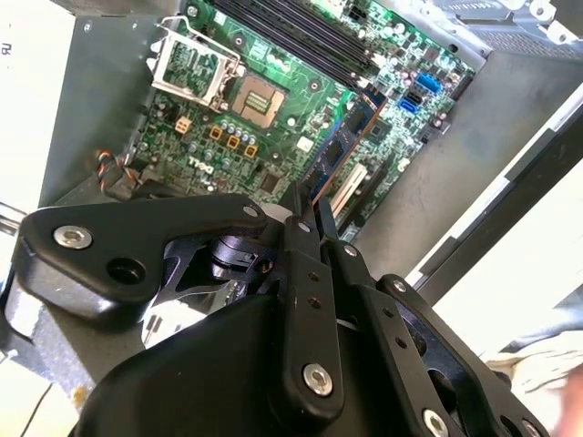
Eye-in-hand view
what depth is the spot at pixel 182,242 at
0.089 meters
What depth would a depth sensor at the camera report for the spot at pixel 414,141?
0.346 meters
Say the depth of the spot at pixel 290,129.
0.344 meters
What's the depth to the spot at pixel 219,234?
0.099 meters
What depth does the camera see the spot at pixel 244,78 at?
0.318 meters
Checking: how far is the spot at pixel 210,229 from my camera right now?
0.095 meters
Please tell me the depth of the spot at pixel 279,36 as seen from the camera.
0.301 meters
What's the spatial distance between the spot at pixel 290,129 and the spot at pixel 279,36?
0.081 meters
